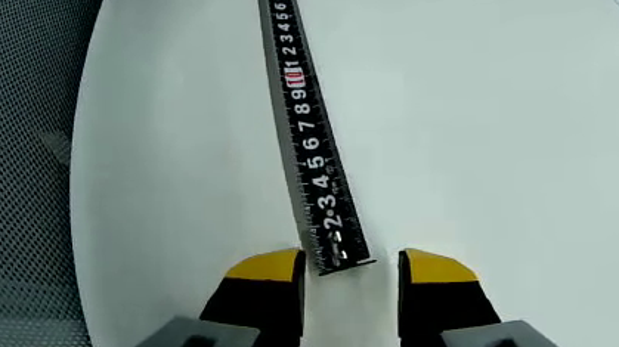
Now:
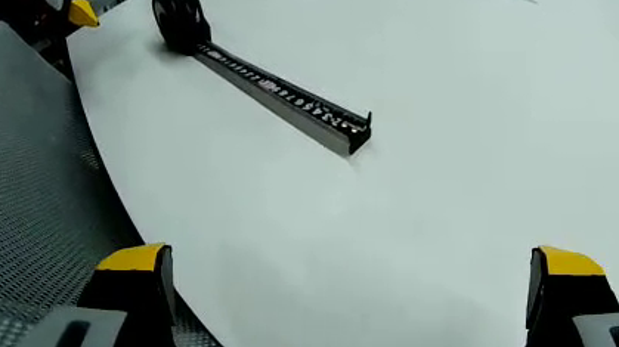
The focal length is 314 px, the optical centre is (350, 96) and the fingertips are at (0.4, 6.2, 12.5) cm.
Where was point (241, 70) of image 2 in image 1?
[282, 13]
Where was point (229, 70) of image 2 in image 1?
[270, 5]
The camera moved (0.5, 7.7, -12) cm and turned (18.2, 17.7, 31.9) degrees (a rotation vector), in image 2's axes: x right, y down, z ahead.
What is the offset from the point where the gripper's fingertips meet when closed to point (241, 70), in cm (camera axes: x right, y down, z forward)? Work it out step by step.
Same point in image 1: (282, 13)
Lens distortion: small
Without the rotation = (282, 13) rotated by (-18.2, -17.7, -31.9) degrees = (164, 189)
Disparity in y = 189 − 70 = 119 px
Pixels from centre = 189 − 96 = 93 px
Depth = (focal length × move down − pixels from centre × move ahead) / disparity = (314 × 7.7 − 93 × (-12)) / 119 = (2417.8 − (-1116)) / 119 = 3533.8 / 119 = 29.7 cm
Right of the camera ≈ -10.8 cm
Down from the camera ≈ -2.6 cm
From the fingertips = (right, down, depth) − fingertips = (-10.8, -2.6, 29.7) − (0.4, 6.2, 12.5) = (-11.2, -8.8, 17.2) cm
Between the fingers? no
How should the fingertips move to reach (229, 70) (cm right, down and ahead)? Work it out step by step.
Same point in image 1: (270, 5)
Lens distortion: small
Without the rotation = (270, 5) rotated by (-18.2, -17.7, -31.9) degrees = (146, 189)
Disparity in y = 189 − 70 = 119 px
Pixels from centre = 189 − 96 = 93 px
Depth = (focal length × move down − pixels from centre × move ahead) / disparity = (314 × 7.7 − 93 × (-12)) / 119 = (2417.8 − (-1116)) / 119 = 3533.8 / 119 = 29.7 cm
Right of the camera ≈ -12.1 cm
Down from the camera ≈ -2.6 cm
From the fingertips = (right, down, depth) − fingertips = (-12.1, -2.6, 29.7) − (0.4, 6.2, 12.5) = (-12.5, -8.8, 17.2) cm
Between the fingers? no
